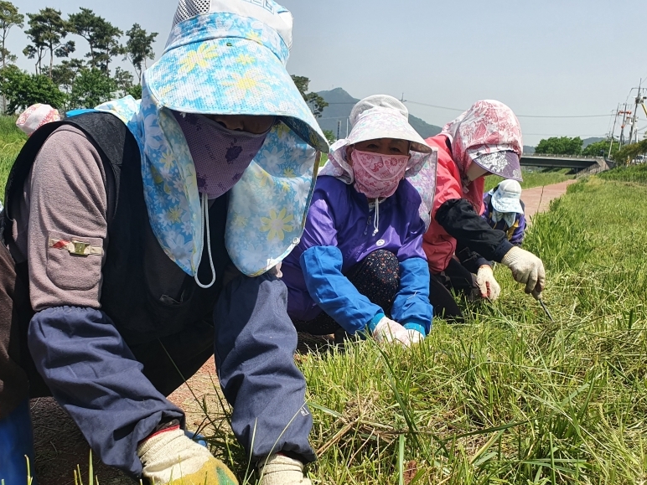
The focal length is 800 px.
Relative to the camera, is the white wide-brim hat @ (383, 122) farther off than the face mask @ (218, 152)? yes
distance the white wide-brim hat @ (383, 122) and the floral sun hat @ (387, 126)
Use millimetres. approx 28 millimetres
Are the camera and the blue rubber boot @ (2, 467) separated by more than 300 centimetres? no
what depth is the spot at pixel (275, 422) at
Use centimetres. It's about 143.4 centimetres away.
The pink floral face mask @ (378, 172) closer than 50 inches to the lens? no
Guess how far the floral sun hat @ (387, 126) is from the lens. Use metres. Its depth is about 2.218 metres.
